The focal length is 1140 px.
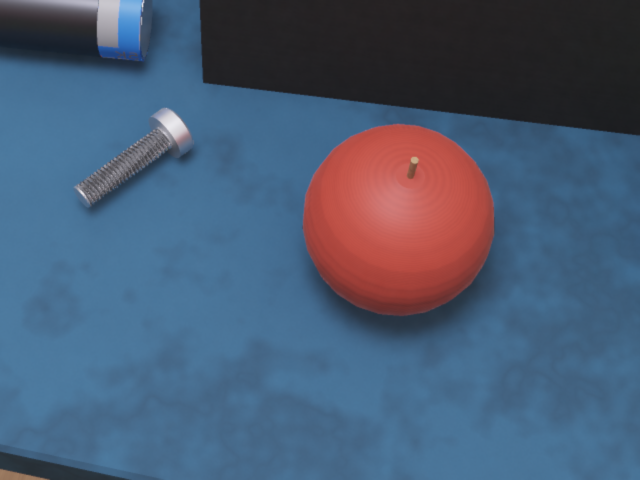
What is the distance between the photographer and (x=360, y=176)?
1.238 ft

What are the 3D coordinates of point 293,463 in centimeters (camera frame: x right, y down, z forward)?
(-0.9, 7.7, 39.2)

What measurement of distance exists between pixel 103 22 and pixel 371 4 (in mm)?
106

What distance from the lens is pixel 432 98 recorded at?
455 mm

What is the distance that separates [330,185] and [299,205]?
0.057m

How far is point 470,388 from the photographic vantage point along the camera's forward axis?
0.409m

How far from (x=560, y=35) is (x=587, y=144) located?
0.063 metres

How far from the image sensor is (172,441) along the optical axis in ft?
1.290

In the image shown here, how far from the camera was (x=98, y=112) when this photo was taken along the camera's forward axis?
451 mm

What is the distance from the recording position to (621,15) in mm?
399

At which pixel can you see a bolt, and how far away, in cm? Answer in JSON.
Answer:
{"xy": [138, 156], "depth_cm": 42.8}

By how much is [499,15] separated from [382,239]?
0.318ft

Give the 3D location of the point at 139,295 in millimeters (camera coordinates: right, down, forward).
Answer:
(-66, 20, 417)

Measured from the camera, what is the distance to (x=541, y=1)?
396 millimetres

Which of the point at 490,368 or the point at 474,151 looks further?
the point at 474,151

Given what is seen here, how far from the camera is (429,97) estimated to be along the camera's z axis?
1.490 ft

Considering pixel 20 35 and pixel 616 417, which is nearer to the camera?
pixel 616 417

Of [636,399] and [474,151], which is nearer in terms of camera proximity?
[636,399]
